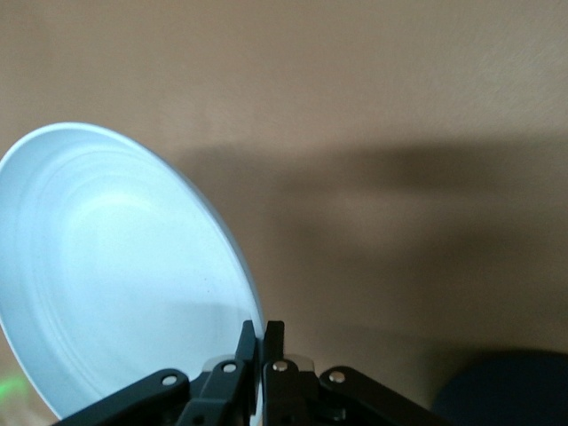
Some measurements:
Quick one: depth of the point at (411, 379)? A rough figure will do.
Maybe 25cm.

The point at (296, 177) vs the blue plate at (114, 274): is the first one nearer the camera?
no

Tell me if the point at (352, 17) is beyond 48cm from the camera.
no

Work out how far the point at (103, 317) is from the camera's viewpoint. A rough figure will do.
Roughly 21cm from the viewpoint.

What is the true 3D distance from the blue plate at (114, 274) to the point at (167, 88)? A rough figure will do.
18cm

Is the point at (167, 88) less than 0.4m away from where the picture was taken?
yes

